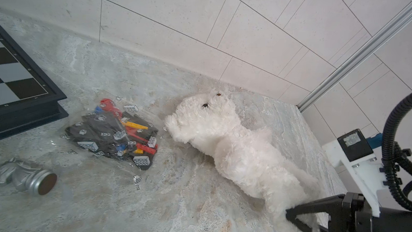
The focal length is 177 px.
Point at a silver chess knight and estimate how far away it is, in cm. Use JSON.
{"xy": [22, 175], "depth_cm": 19.1}
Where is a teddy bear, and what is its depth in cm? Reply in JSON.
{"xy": [237, 148], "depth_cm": 29.5}
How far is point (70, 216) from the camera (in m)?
0.21
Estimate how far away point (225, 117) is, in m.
0.32
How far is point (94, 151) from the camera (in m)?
0.24
